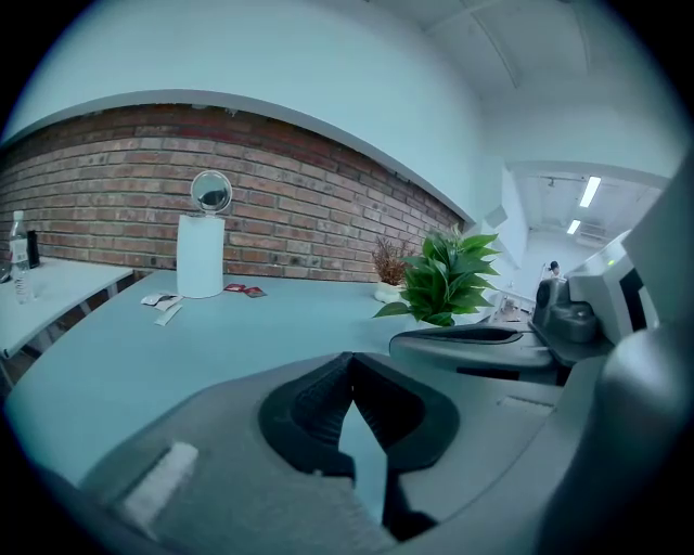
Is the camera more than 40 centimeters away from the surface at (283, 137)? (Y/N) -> Y.
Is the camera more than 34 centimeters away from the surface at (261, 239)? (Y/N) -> Y.
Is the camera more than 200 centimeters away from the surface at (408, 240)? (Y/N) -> N.
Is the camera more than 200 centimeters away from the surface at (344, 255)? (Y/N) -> N.
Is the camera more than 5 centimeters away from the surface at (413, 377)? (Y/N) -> Y.
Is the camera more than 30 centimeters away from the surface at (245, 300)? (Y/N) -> Y.
